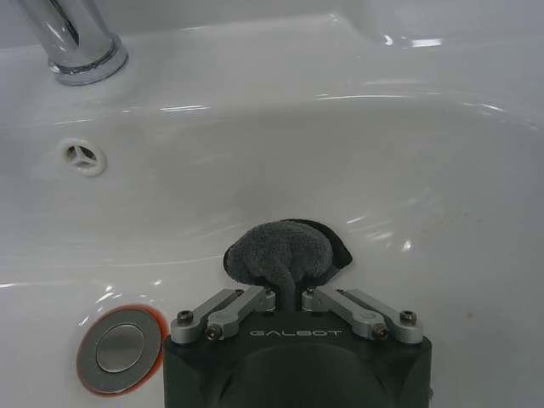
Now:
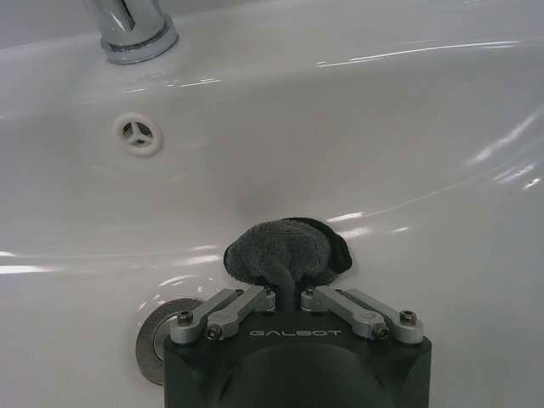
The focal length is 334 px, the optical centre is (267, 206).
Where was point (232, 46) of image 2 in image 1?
[177, 76]
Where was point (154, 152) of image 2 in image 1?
[99, 173]
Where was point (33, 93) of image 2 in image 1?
out of view
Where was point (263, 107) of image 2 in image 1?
[205, 138]
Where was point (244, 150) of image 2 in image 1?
[188, 176]
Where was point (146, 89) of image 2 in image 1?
[89, 115]
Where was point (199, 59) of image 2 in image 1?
[142, 88]
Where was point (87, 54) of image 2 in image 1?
[33, 72]
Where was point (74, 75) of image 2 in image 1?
[18, 94]
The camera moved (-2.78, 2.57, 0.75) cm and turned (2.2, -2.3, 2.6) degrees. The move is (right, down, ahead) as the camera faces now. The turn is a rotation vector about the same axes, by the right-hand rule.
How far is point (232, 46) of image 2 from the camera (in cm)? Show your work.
Match in image 1: (177, 76)
Lens distortion: small
Corrected for the turn = (177, 76) rotated by (-2.2, 2.3, -2.6) degrees = (187, 96)
Shift in y = 96 - 46 = 50 px
Pixels from centre = 96 - 206 = -110 px
Depth = (focal length * move down - pixels from centre * move ahead) / shift = (334 * 2.57 - (-110) * 0.75) / 50 = (858.38 - (-82.5)) / 50 = 940.88 / 50 = 18.8 cm
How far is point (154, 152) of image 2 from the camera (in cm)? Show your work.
Match in image 1: (99, 173)
Lens distortion: small
Corrected for the turn = (99, 173) rotated by (-2.2, 2.3, -2.6) degrees = (115, 194)
Shift in y = 194 - 152 = 42 px
Pixels from centre = 194 - 206 = -12 px
Depth = (focal length * move down - pixels from centre * move ahead) / shift = (334 * 2.57 - (-12) * 0.75) / 42 = (858.38 - (-9)) / 42 = 867.38 / 42 = 20.7 cm
